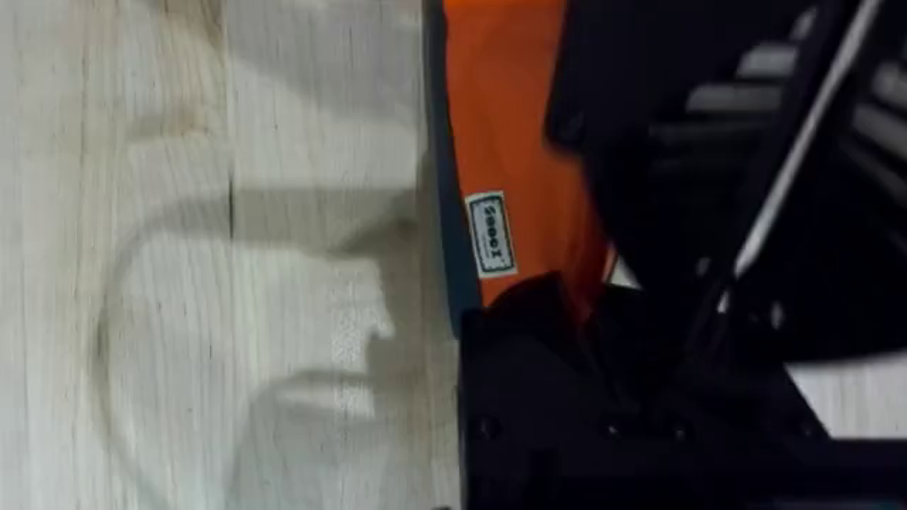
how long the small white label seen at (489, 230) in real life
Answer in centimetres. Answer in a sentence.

Along its longest axis, the small white label seen at (489, 230) measures 3.1 cm.

